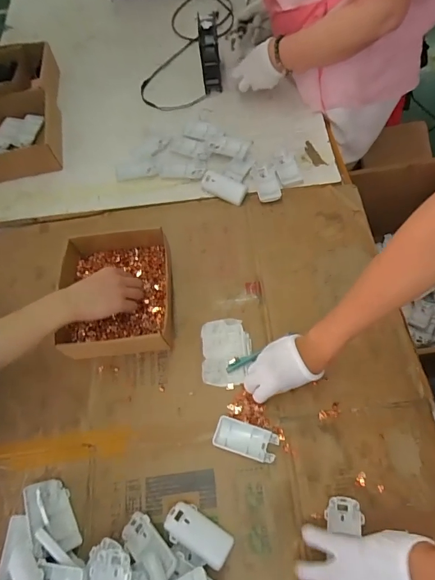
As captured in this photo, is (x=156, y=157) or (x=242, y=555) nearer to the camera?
(x=242, y=555)

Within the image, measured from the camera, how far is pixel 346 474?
532 mm

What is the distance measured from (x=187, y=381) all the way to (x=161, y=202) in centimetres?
37.1

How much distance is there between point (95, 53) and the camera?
1.07 metres

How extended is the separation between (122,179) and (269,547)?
2.312 ft

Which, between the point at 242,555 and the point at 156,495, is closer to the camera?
the point at 242,555

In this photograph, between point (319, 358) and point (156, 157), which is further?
point (156, 157)

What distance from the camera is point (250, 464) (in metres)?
0.55

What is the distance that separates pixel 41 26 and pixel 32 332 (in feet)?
3.13

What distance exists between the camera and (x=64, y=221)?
79.4cm

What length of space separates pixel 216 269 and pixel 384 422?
15.11 inches

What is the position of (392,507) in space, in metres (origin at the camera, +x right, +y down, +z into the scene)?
(0.243, 0.302, 0.502)

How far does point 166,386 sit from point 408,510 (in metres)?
0.39

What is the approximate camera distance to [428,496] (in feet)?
1.66

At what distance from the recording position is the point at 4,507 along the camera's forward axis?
56.1cm

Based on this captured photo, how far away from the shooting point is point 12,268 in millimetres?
738

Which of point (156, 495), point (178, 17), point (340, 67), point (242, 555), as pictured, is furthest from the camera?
point (178, 17)

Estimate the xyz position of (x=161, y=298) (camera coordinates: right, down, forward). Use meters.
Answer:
(-0.094, 0.017, 0.667)

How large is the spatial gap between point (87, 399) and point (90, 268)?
0.775 ft

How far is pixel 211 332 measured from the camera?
2.155ft

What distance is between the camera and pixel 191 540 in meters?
0.49

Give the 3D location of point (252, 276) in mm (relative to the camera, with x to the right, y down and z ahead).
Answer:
(65, -23, 699)

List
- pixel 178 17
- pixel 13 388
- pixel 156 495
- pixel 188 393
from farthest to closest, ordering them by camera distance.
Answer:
pixel 178 17
pixel 13 388
pixel 188 393
pixel 156 495
